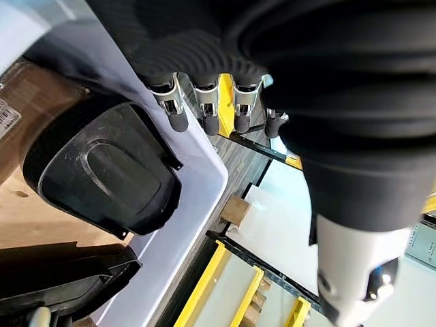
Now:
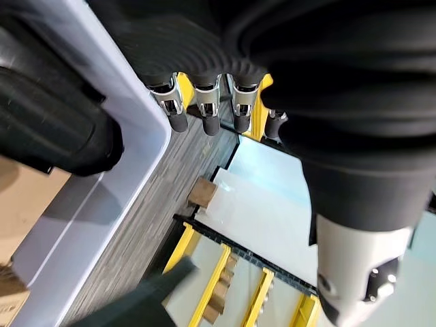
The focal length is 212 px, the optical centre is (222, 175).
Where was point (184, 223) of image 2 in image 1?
[216, 240]
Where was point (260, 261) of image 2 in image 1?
[294, 286]
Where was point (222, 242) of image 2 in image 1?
[255, 264]
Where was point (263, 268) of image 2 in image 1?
[299, 297]
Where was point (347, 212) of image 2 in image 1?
on the gripper
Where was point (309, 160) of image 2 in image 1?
on the gripper
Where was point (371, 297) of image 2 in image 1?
on the gripper
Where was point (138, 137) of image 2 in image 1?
[193, 188]
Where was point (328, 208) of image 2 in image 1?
on the gripper
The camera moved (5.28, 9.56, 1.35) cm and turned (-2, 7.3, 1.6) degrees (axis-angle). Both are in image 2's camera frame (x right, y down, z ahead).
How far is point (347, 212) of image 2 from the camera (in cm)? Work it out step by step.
Match in image 1: it moves with the camera, so can't triangulate
Estimated depth: about 6.3 cm
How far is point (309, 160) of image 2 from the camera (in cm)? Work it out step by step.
Match in image 1: it moves with the camera, so can't triangulate
Estimated depth: about 6.3 cm
